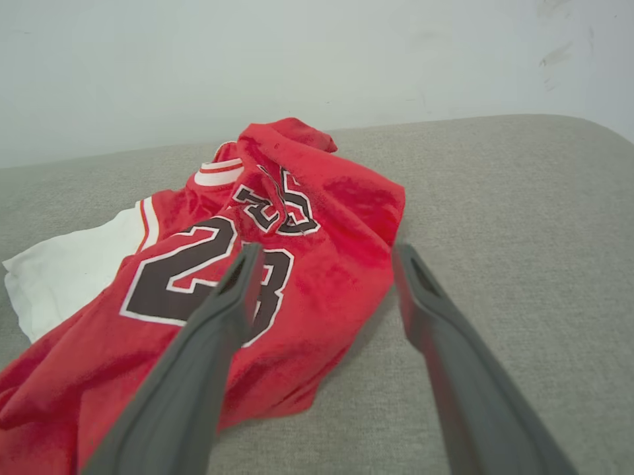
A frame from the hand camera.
How far off is pixel (0, 85) from whoever took this picture, in cm?
56.3 cm or so.
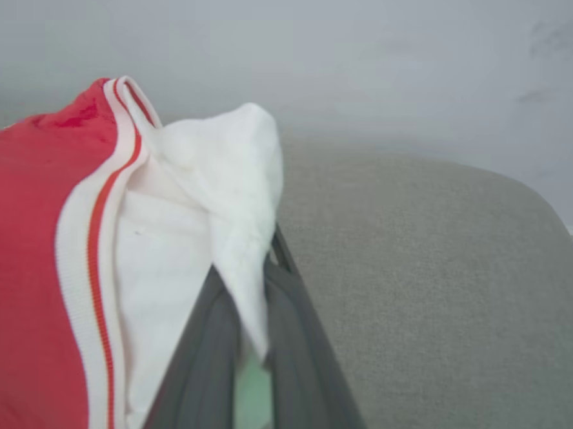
How far off is pixel (523, 77) from whoever took this picture, in cm?
44.6 cm or so.
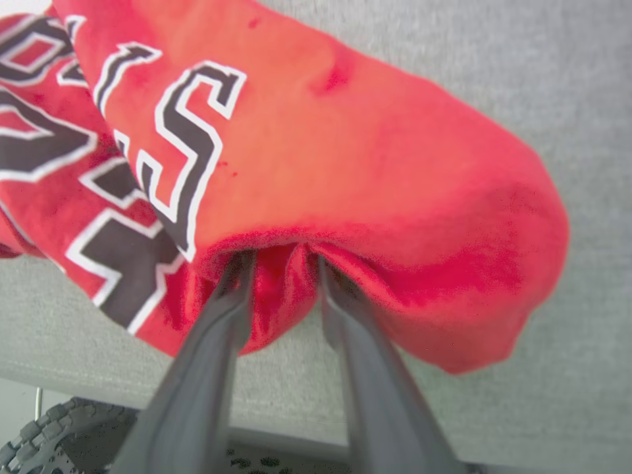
How far off is pixel (565, 457) from whoever took this picture, in cm?
11.4 cm or so.
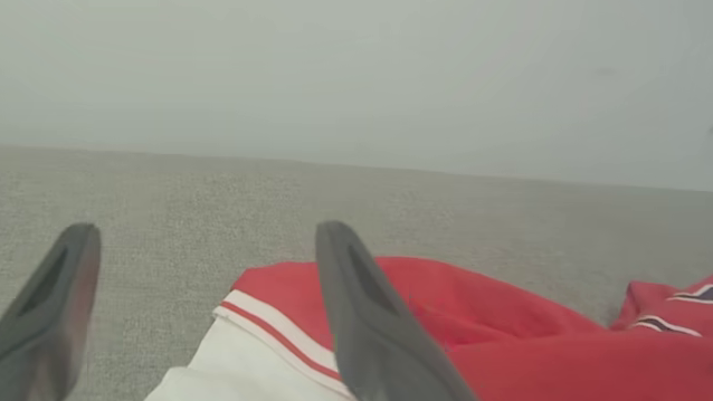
How far off is pixel (82, 270) from whoever took this picture, in cm?
8.3 cm or so.
